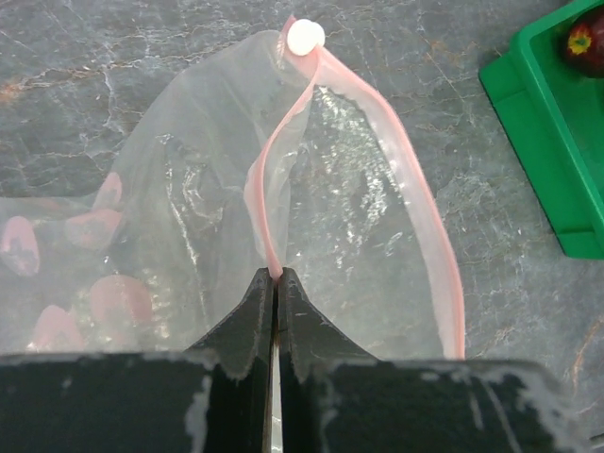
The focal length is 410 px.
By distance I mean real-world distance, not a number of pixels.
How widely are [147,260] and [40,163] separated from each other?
0.310ft

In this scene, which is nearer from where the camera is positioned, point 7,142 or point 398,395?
point 398,395

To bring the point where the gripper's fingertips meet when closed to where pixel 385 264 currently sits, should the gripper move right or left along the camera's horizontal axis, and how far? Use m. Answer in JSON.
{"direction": "right", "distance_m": 0.078}

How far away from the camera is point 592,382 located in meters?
0.441

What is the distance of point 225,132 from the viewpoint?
29.2cm

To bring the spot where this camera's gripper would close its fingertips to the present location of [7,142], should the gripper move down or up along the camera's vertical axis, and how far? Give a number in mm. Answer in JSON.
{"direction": "up", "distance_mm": 73}

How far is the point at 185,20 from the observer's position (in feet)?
1.002

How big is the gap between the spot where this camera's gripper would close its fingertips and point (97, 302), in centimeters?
17.4

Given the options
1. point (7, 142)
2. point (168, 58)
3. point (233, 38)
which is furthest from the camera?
point (233, 38)

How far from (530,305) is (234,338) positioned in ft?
1.358

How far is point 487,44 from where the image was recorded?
0.426 meters

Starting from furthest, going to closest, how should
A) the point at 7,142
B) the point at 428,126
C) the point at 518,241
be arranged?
the point at 518,241
the point at 428,126
the point at 7,142

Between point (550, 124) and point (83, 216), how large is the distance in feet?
1.268

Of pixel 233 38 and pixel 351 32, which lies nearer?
pixel 233 38

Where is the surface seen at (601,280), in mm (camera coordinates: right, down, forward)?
(329, 60, 460)

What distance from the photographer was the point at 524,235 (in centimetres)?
42.1

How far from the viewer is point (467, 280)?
15.26 inches

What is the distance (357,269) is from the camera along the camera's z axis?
1.101 ft

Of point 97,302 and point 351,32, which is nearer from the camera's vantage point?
point 97,302

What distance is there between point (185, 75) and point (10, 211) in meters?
0.152

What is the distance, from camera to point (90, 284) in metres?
0.263

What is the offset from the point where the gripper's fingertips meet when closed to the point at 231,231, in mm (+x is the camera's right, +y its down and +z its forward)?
(-40, -15, 134)

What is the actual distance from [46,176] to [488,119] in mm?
395

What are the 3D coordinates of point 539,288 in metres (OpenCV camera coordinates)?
(0.240, 0.063, 0.423)

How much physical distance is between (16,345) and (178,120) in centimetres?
18.2

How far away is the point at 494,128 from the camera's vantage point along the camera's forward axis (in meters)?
0.419

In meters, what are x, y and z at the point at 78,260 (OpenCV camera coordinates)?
(-0.148, 0.023, 0.262)
